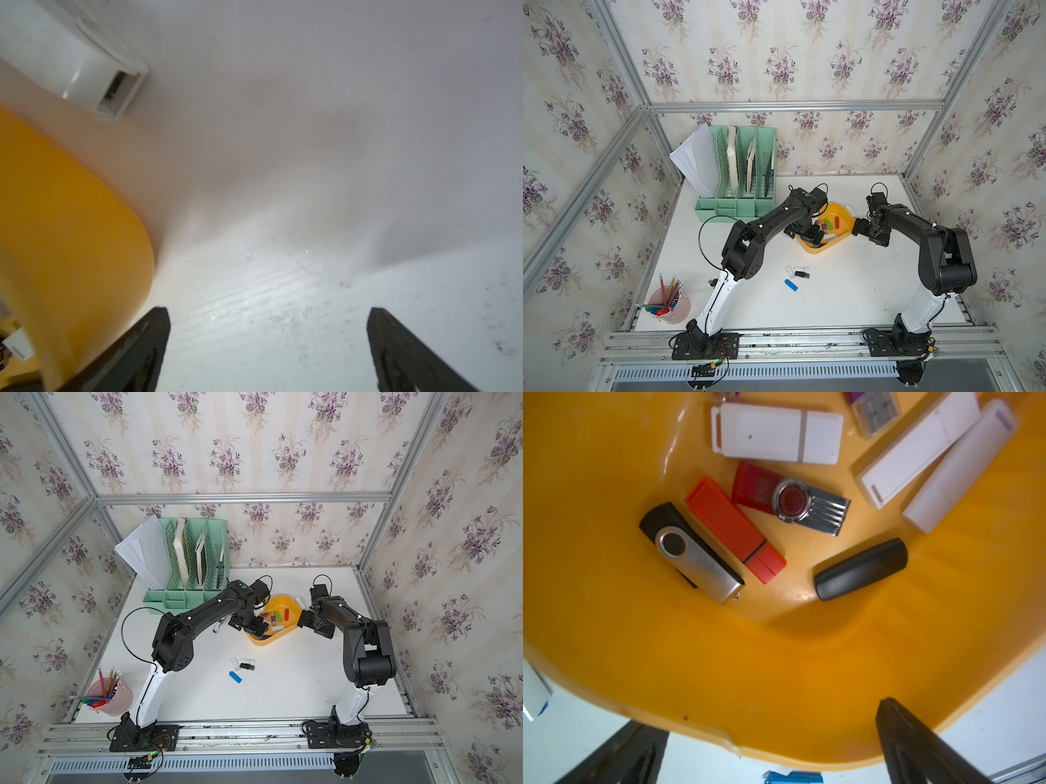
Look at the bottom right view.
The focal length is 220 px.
What left-right and up-down translation of the end effector aligns it with the black swivel drive at (690, 553), leaving depth alone in mm? Tell me briefly. You'd go 42mm to the left and 53mm up.
I need to line up with the black capped drive at (860, 568). How far sideways in mm? Tell me briefly. About 47mm to the right.
pointing at the dark red swivel drive at (791, 498): required horizontal and vertical move
Answer in mm. Tell me briefly. About 7mm to the right and 76mm up.
Up-down offset from the TCP line to the black capped drive at (860, 568), per the wrist camera in mm? Tell me briefly. 41mm up in the wrist view.
